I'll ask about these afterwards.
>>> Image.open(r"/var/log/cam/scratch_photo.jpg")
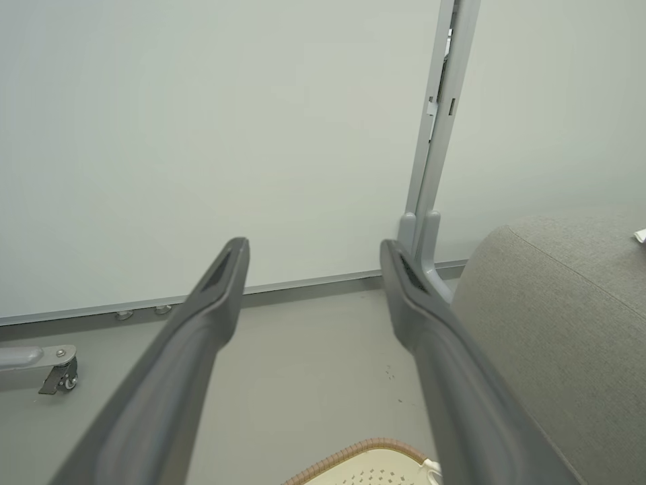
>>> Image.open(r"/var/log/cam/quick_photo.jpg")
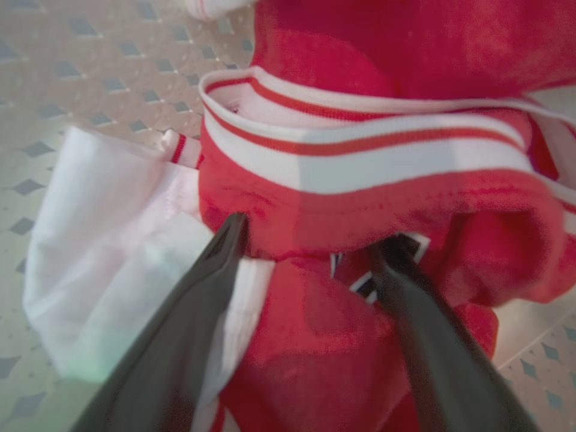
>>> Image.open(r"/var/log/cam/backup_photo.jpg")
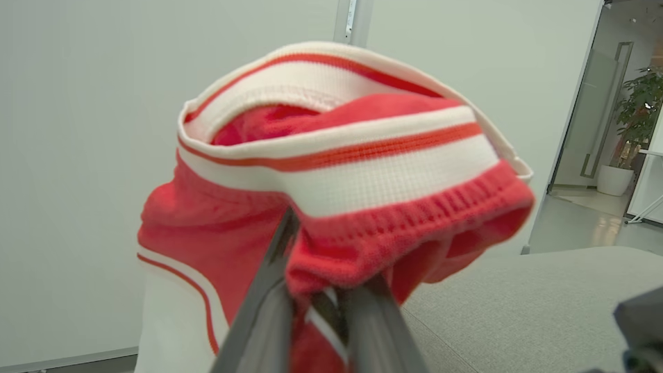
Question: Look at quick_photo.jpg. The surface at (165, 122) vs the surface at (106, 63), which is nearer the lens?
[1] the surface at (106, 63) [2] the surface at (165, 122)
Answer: 1

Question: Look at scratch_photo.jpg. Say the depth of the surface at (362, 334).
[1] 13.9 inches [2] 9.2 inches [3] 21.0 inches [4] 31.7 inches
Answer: 4

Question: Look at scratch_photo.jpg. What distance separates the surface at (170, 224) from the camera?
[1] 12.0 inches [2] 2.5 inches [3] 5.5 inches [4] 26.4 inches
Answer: 4

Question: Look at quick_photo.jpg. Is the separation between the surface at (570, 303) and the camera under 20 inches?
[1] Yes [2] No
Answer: 1

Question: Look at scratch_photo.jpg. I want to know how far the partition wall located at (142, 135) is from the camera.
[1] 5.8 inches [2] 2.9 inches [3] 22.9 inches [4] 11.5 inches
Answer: 3

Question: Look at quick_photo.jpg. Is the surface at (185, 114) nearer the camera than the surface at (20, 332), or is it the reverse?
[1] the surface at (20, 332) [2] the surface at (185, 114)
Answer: 1

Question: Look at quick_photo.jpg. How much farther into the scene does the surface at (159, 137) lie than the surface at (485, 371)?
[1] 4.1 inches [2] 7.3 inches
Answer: 1

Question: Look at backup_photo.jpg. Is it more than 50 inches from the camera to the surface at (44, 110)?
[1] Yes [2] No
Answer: 2

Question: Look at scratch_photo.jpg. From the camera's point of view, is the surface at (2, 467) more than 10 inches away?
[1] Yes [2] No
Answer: 1

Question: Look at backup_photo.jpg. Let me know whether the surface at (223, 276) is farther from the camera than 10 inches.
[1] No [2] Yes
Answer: 1

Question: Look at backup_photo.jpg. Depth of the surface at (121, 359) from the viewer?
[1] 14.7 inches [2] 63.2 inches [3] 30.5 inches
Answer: 3

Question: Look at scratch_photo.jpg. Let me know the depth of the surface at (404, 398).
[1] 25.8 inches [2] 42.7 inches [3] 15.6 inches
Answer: 1

